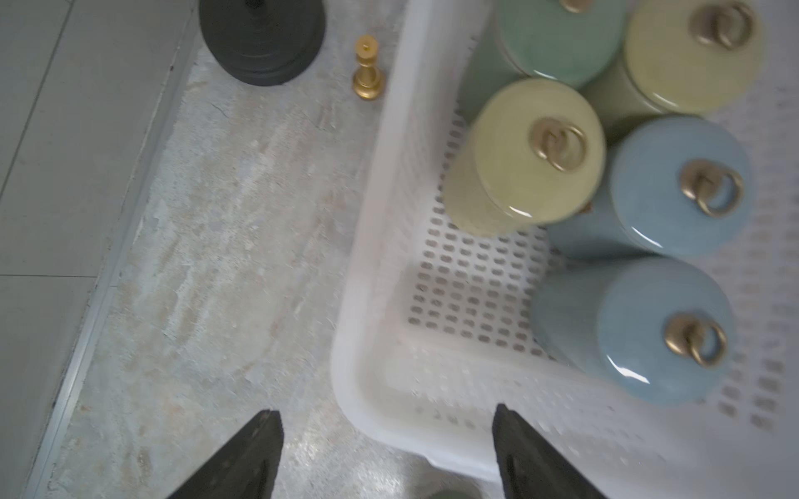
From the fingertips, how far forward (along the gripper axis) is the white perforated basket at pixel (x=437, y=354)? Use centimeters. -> 11.9 centimeters
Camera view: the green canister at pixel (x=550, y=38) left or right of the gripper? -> right
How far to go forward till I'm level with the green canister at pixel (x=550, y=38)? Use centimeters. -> 13.7 centimeters
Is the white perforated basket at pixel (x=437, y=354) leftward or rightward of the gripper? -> right
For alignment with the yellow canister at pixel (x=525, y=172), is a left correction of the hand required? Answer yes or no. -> no
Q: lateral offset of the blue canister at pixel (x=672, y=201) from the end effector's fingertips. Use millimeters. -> right by 161 millimeters
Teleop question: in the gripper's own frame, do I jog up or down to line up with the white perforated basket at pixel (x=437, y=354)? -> down
